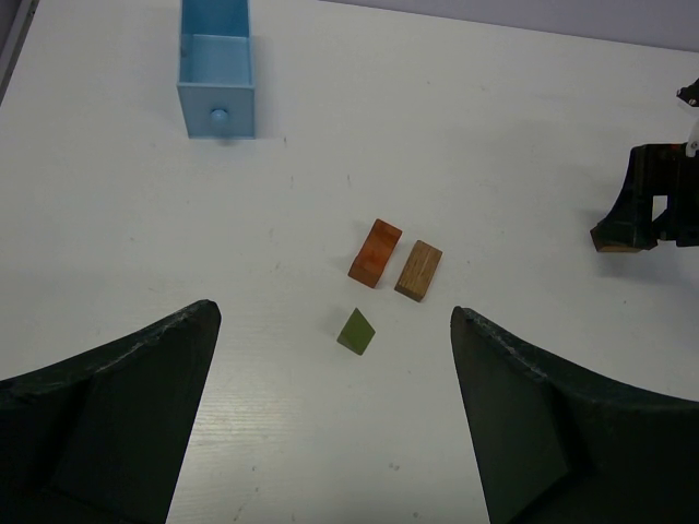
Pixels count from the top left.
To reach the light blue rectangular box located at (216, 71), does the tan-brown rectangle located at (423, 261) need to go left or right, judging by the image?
left
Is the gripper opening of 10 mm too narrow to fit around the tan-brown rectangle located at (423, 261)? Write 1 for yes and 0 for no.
1
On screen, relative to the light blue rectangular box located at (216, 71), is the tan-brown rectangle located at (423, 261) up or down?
down
